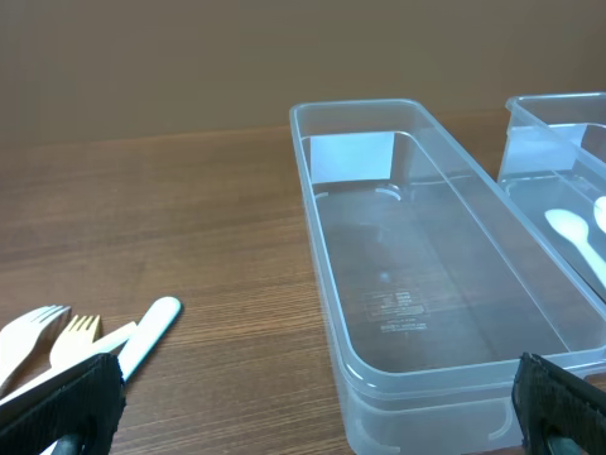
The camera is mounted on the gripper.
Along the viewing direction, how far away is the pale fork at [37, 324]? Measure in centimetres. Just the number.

29.5

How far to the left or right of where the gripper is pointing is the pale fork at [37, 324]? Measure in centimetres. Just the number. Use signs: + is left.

20.5

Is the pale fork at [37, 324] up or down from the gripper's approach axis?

down

